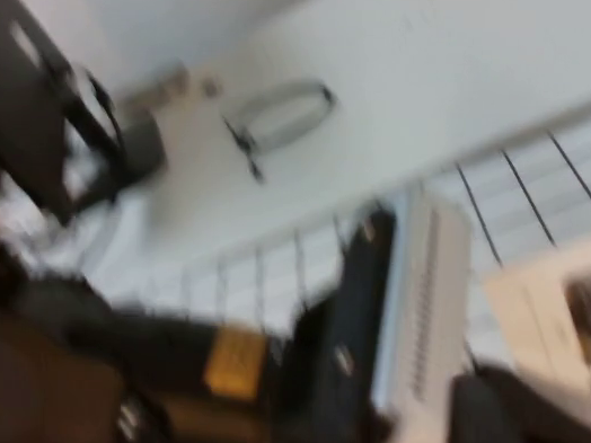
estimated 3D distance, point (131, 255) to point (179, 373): 0.55 metres
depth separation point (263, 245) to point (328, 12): 0.33 metres
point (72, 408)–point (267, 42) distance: 0.86 metres
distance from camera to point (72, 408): 0.23 metres
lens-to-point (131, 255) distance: 0.76 metres
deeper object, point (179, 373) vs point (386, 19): point (386, 19)
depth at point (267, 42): 1.03 metres
